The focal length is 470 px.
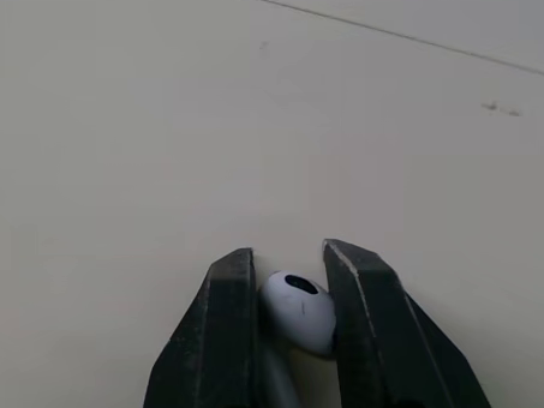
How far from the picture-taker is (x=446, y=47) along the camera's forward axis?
6.46 inches

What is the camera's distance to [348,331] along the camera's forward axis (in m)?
0.076

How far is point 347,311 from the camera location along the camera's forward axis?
0.255 feet

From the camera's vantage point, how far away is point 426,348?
6.6cm

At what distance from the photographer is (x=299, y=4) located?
6.75 inches

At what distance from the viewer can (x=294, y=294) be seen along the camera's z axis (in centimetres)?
8.5

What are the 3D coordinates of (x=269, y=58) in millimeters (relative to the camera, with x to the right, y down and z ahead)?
(-1, -47, 152)

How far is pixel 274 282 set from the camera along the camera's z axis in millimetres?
87

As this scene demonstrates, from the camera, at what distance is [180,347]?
0.067 metres

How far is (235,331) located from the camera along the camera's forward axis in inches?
2.63

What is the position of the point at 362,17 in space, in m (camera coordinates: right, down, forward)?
(0.032, -0.066, 0.169)

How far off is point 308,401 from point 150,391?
0.032 m

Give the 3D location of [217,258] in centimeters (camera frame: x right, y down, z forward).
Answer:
(-1.1, 1.2, 9.9)
